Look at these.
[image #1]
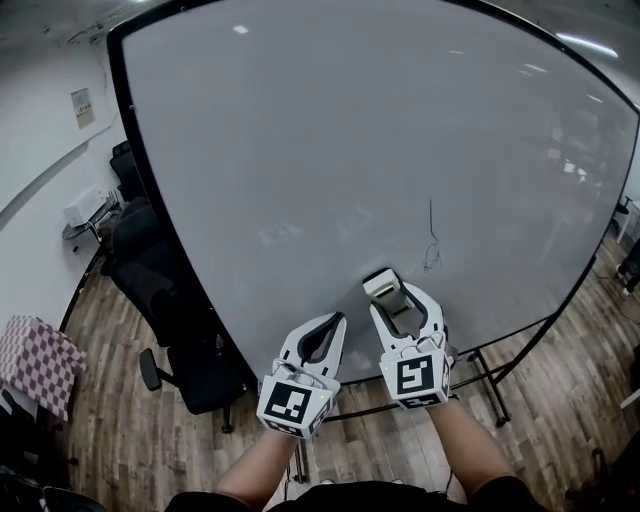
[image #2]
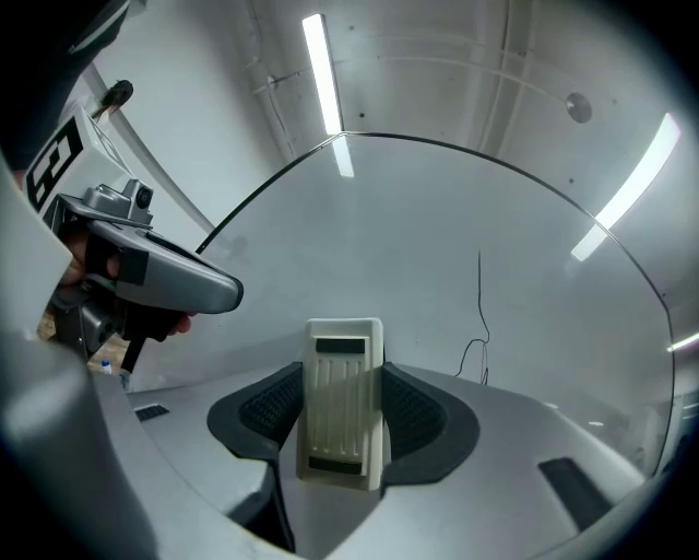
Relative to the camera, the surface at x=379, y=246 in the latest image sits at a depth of 0.175 metres.
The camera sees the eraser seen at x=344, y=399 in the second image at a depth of 0.083 metres.
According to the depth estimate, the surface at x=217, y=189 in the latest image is 1.797 metres from the camera.
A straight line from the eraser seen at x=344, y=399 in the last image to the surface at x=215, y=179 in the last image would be 2.831 metres long.
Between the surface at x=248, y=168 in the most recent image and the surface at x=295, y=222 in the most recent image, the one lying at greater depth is the surface at x=248, y=168 in the most recent image.
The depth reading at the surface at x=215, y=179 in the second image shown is 1.701 metres.
